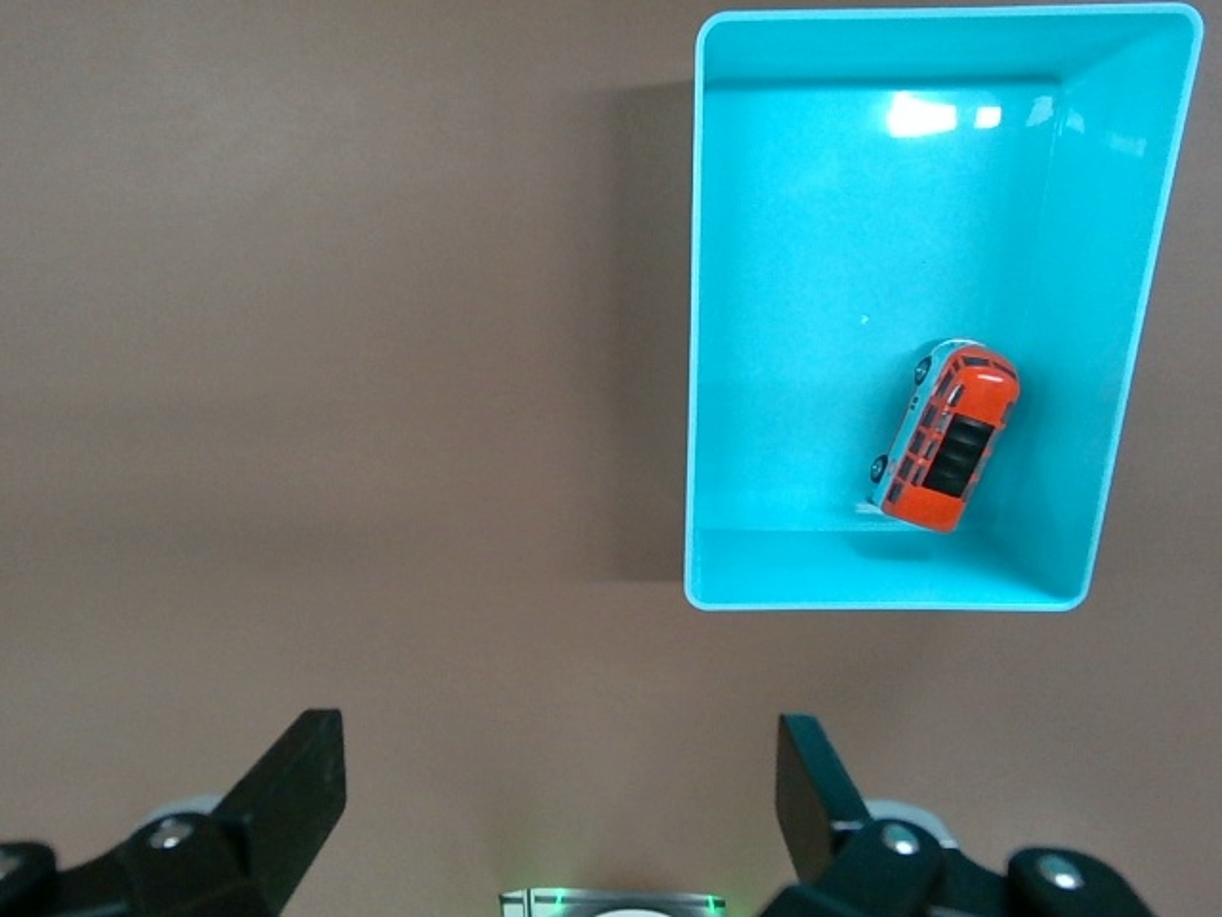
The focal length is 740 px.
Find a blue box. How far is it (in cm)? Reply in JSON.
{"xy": [883, 593], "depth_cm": 45.0}
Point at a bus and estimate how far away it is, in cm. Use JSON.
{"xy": [948, 438], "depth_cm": 46.0}
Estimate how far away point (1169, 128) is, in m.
0.352
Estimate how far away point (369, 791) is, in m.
0.612
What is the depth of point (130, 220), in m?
0.482
